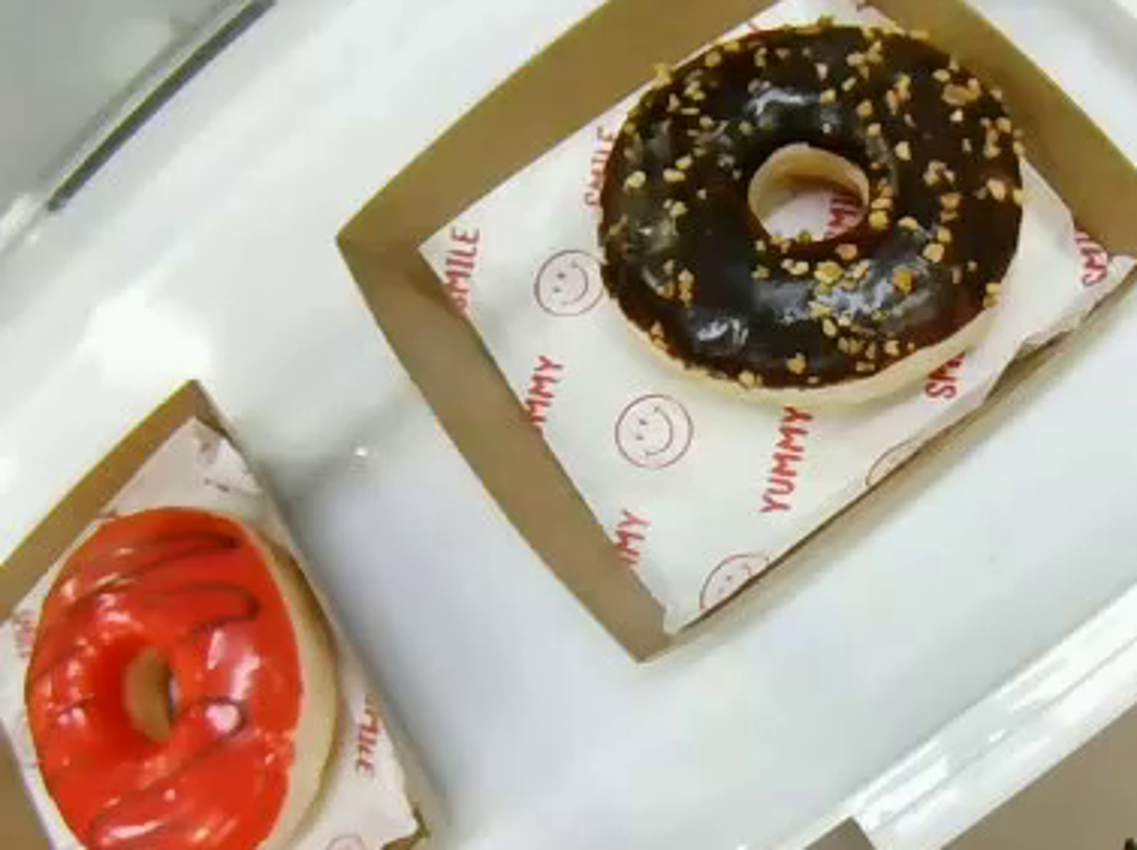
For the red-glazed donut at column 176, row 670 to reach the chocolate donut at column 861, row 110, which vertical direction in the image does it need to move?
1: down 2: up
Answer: 2
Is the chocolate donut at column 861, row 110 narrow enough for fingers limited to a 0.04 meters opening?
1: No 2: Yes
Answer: 1
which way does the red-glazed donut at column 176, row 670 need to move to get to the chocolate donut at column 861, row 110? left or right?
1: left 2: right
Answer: 2
